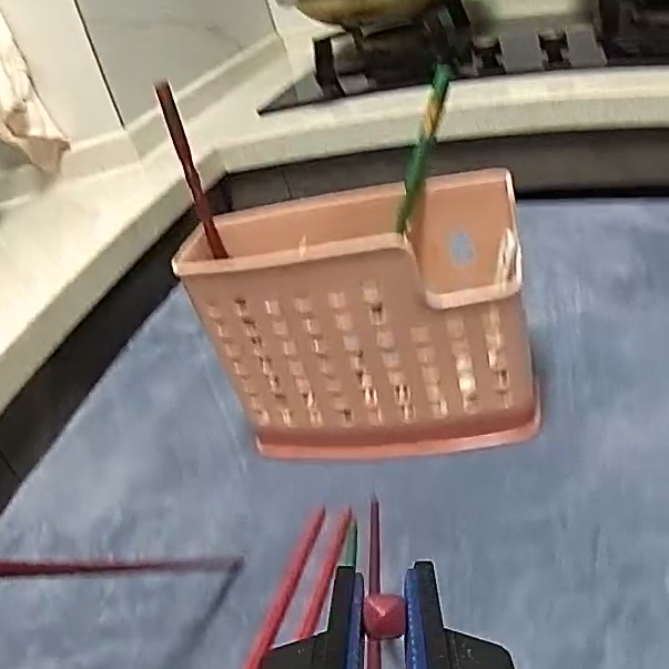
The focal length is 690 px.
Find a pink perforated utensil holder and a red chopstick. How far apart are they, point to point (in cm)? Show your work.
Pink perforated utensil holder: pixel (360, 342), depth ≈ 37.5 cm
Red chopstick: pixel (311, 533), depth ≈ 39.8 cm
Gap across the image ≈ 11.2 cm
Depth gap = 39.8 - 37.5 = 2.3 cm
Total distance = sqrt(gap across the image^2 + depth gap^2) = sqrt(11.2^2 + 2.3^2) = 11.4 cm
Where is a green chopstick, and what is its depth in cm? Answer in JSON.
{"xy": [403, 216], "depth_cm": 37.5}
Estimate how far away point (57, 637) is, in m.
0.38
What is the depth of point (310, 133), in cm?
82.4
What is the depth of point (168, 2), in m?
0.94
